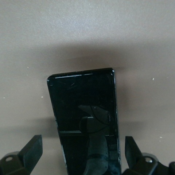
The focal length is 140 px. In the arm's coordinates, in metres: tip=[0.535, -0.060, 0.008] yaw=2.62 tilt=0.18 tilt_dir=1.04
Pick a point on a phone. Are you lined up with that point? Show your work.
Phone: pixel (84, 123)
Where the gripper would land: (85, 139)
Error right in the picture ~ 0.000 m
Error up in the picture ~ 0.022 m
Picture right, in the arm's axes = (cos(yaw), sin(yaw)) = (cos(2.62), sin(2.62)) = (-0.867, 0.498)
Picture up, in the arm's axes = (-sin(yaw), cos(yaw)) = (-0.498, -0.867)
Move = error right * picture right + error up * picture up = 0.000 * (-0.867, 0.498) + 0.022 * (-0.498, -0.867) = (-0.011, -0.019) m
Target = tip + move = (0.535, -0.060) + (-0.011, -0.019) = (0.524, -0.079) m
Length of the move = sqrt((-0.011)**2 + (-0.019)**2) = 0.022 m
Lined up (within 0.02 m)? 0.022 >= 0.02, so no
